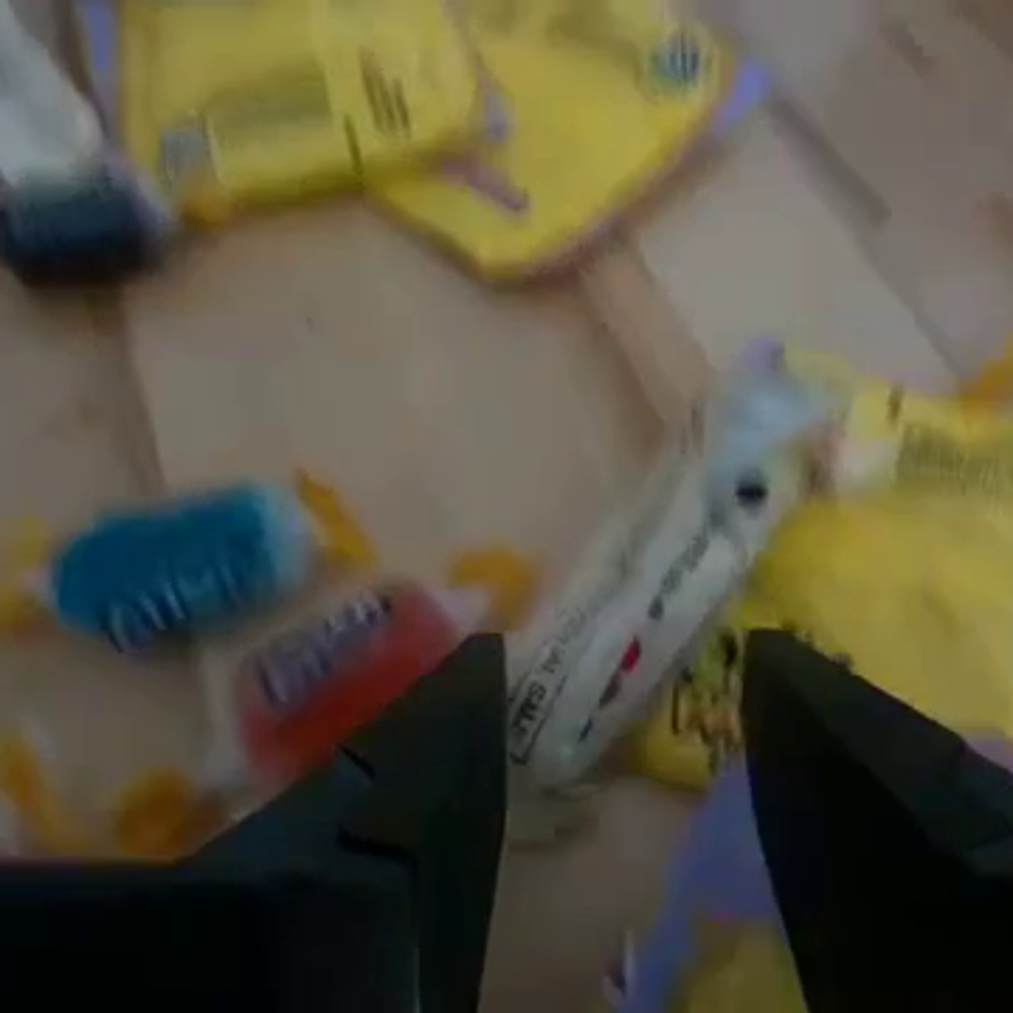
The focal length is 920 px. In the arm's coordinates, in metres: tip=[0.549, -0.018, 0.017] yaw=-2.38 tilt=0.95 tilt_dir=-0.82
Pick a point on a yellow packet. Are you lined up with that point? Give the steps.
Yellow packet: pixel (989, 609)
Going straight down, the gripper lands at: (599, 692)
Gap right in the image: about 0.054 m
Gap up in the image: about 0.013 m
Image right, in the arm's axes = (cos(yaw), sin(yaw)) = (cos(-2.38), sin(-2.38)) = (-0.724, -0.690)
Image up, in the arm's axes = (-sin(yaw), cos(yaw)) = (0.690, -0.724)
Move = gap right * image right + gap up * image up = 0.054 * (-0.724, -0.690) + 0.013 * (0.690, -0.724) = (-0.030, -0.047) m
Goal = tip + move = (0.549, -0.018) + (-0.030, -0.047) = (0.519, -0.065) m
Distance to move = sqrt((-0.030)^2 + (-0.047)^2) = 0.056 m
Lined up (within 0.02 m)? 0.056 >= 0.02, so no
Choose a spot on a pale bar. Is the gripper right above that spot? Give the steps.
Pale bar: pixel (657, 597)
Going straight down, the gripper lands at: (599, 692)
Gap right in the image: about 0.007 m
Gap up in the image: about 0.012 m
Image right, in the arm's axes = (cos(yaw), sin(yaw)) = (cos(-2.38), sin(-2.38)) = (-0.724, -0.690)
Image up, in the arm's axes = (-sin(yaw), cos(yaw)) = (0.690, -0.724)
Move = gap right * image right + gap up * image up = 0.007 * (-0.724, -0.690) + 0.012 * (0.690, -0.724) = (0.003, -0.014) m
Goal = tip + move = (0.549, -0.018) + (0.003, -0.014) = (0.552, -0.032) m
Distance to move = sqrt(0.003^2 + (-0.014)^2) = 0.014 m
Lined up (within 0.02 m)? 0.014 < 0.02, so yes
